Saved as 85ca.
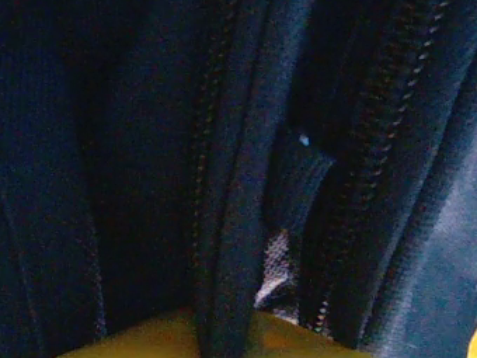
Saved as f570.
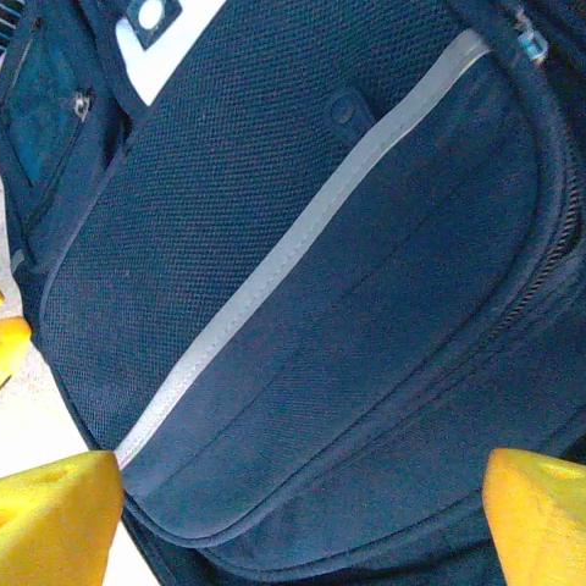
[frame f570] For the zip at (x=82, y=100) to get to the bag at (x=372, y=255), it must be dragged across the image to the right.
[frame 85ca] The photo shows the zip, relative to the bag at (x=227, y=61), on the right.
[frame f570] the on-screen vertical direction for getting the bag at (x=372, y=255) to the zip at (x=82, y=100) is up
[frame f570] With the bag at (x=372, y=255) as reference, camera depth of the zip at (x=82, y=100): farther.
